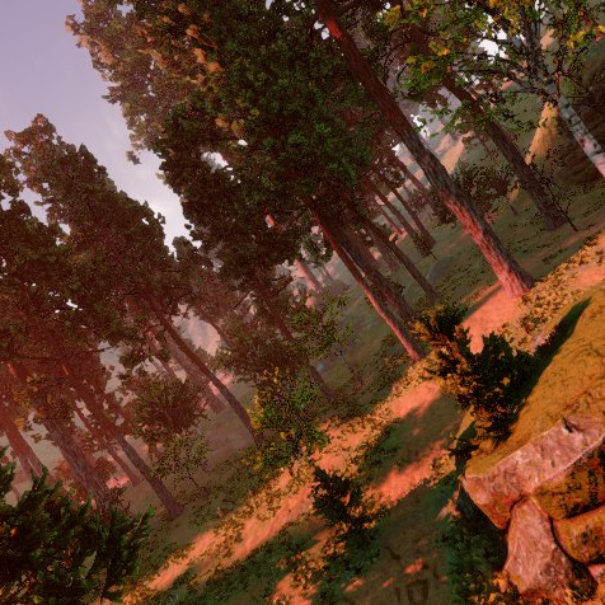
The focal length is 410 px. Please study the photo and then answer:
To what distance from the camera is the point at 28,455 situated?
139 feet

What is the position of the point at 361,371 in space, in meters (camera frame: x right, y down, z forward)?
(5.19, 6.17, 35.47)

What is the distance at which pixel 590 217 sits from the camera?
84.5ft

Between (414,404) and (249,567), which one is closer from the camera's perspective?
(249,567)

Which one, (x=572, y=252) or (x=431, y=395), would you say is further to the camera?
(x=572, y=252)

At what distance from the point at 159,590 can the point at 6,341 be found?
2057cm

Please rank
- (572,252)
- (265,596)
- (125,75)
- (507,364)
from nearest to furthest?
(507,364), (265,596), (572,252), (125,75)

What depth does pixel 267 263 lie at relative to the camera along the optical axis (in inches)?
1298

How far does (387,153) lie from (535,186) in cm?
3274

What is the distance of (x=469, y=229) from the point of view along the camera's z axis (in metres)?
22.2

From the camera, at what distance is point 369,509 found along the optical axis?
16500 millimetres

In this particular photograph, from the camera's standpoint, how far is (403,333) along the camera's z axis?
2489 centimetres

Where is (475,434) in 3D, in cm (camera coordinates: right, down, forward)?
(524, 400, 1212)

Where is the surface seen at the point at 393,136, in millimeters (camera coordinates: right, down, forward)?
(15343, -27771, 70591)

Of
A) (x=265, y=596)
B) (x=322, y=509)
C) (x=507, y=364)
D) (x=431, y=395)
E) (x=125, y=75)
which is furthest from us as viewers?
(x=125, y=75)

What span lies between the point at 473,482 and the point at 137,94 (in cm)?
7250

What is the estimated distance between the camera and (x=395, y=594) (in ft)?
39.0

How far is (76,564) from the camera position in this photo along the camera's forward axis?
1385cm

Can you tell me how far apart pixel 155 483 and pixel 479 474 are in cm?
2651

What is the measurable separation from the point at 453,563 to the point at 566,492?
5.22 meters

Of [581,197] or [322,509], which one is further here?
[581,197]

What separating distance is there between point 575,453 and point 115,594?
15.1m

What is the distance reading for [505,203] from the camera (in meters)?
44.4
